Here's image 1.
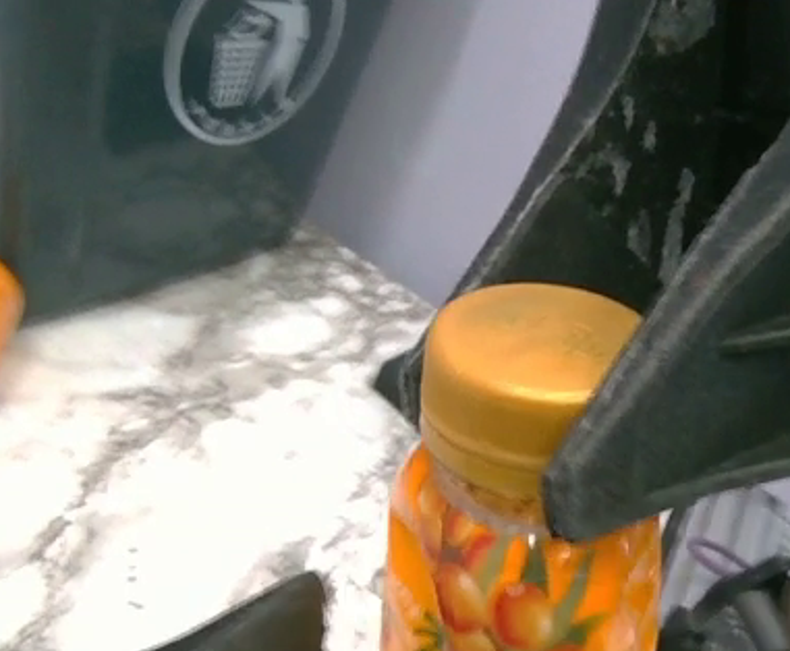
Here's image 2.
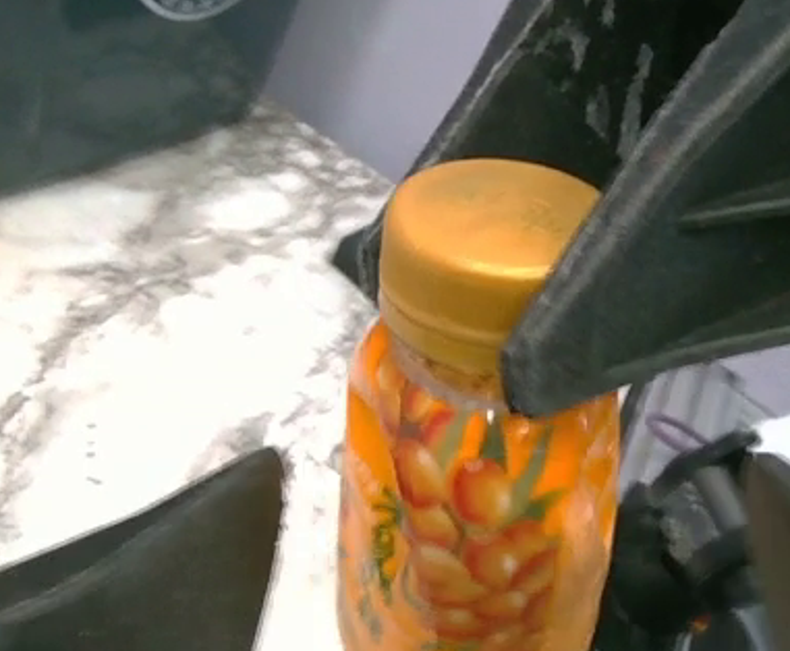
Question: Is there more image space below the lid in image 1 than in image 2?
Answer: no

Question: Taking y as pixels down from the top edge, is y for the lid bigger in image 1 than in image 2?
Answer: yes

